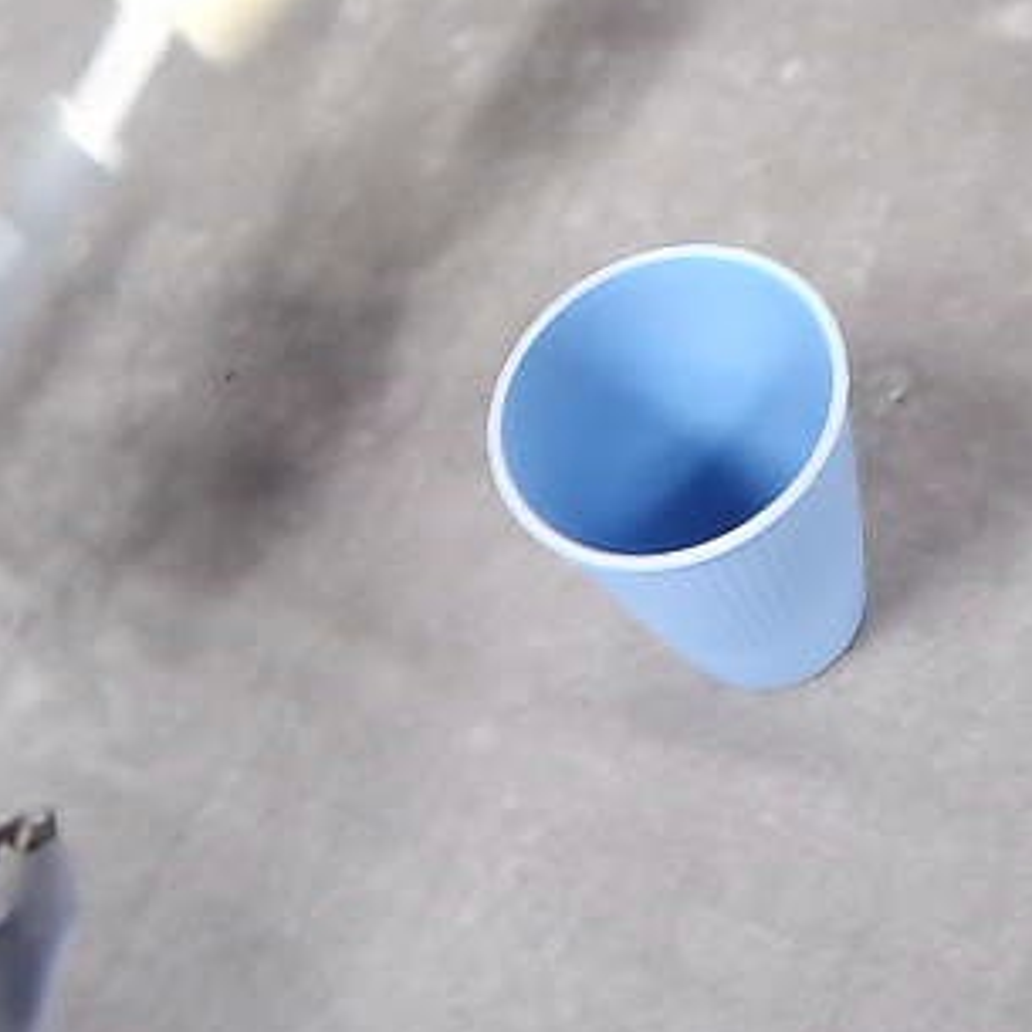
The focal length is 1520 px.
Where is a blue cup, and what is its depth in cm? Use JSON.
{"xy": [675, 397], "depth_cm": 39.3}
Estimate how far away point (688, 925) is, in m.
0.392
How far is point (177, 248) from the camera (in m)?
0.552
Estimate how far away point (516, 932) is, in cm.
40.5
